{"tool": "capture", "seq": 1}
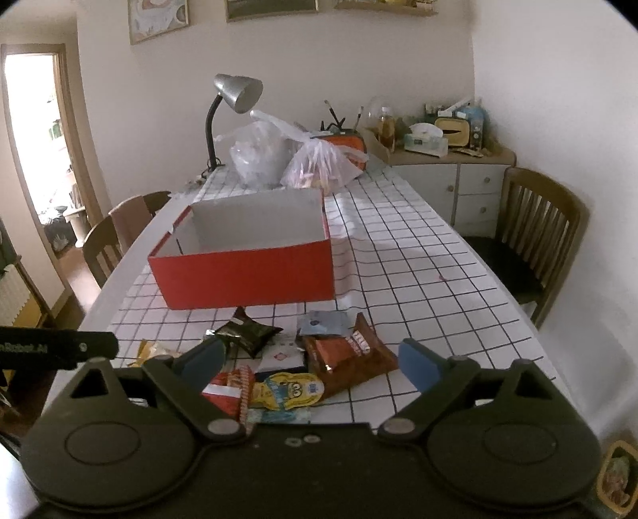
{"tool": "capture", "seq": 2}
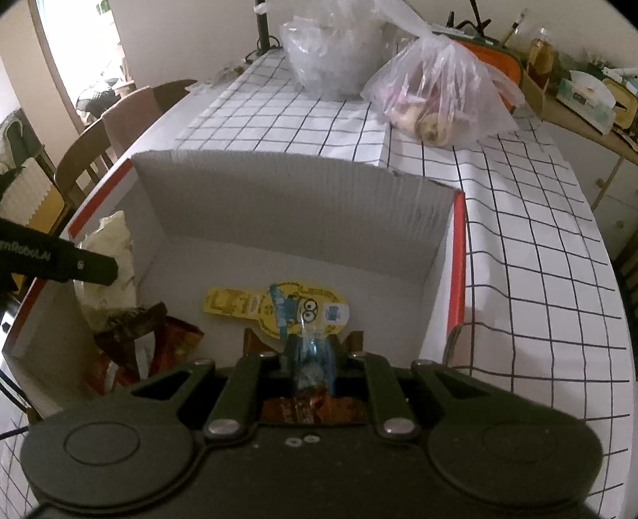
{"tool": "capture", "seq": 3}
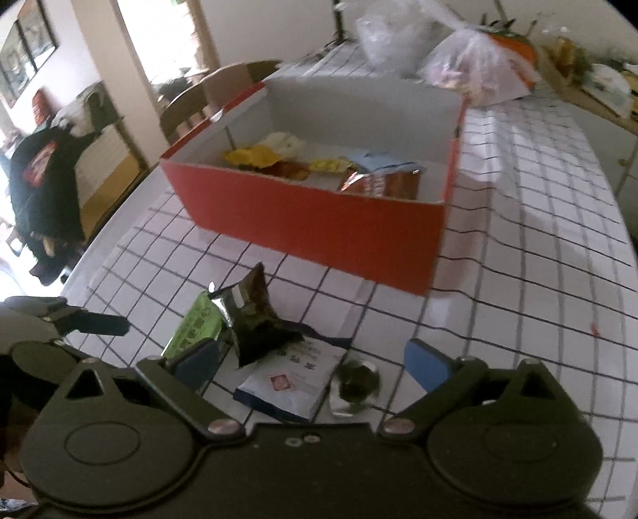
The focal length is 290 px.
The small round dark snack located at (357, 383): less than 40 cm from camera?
yes

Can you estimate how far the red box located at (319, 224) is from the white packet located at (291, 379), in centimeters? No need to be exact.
about 12 cm

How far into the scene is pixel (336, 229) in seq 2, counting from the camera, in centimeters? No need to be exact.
about 23 cm

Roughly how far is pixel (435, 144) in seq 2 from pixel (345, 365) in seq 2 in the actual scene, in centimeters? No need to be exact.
about 38 cm

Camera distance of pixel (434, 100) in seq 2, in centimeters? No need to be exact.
about 32 cm

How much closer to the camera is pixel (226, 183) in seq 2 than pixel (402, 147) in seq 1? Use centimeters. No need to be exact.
89 cm

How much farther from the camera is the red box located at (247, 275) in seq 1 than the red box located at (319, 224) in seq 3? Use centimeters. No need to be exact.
20 cm

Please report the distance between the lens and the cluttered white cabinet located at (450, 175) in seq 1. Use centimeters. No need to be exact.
about 102 cm

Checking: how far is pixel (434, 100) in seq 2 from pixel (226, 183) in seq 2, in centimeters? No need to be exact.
about 30 cm

